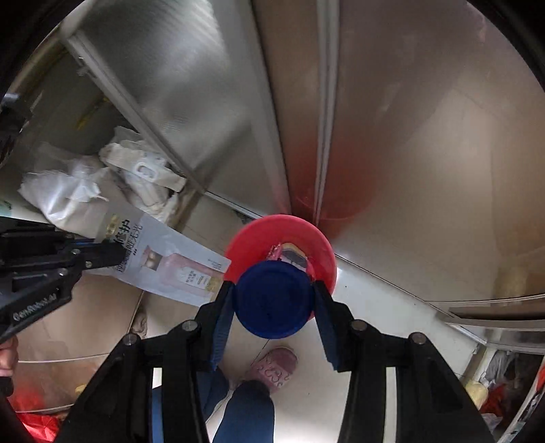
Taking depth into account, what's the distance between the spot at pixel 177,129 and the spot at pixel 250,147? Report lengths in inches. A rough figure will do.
6in
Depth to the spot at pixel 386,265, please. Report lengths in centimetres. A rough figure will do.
40cm
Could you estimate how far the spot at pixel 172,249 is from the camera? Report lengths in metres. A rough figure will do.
0.15m
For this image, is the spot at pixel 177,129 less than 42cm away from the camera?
yes
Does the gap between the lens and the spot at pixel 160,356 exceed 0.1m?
no
